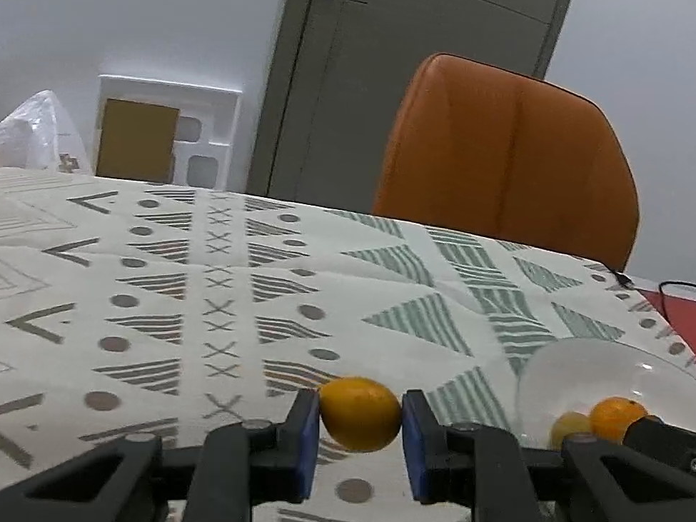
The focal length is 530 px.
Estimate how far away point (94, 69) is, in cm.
141.6
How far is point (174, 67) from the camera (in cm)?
147.1
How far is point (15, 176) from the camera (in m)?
0.416
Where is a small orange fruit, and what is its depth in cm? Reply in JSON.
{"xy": [358, 410], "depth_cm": 13.1}
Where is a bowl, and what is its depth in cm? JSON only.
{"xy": [568, 374], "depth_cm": 32.6}
